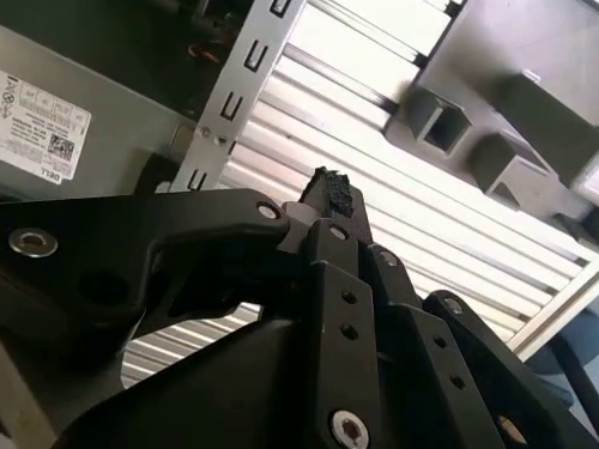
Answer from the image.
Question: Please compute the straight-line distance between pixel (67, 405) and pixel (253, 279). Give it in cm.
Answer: Roughly 5.1 centimeters

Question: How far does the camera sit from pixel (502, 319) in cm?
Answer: Roughly 47.0 centimeters

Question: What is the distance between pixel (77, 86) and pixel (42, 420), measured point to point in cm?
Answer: Roughly 17.3 centimeters

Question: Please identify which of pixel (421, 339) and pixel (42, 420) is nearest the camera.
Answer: Pixel (42, 420)

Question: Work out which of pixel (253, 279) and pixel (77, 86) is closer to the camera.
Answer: Pixel (253, 279)

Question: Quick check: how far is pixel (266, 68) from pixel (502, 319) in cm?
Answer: Roughly 39.6 centimeters

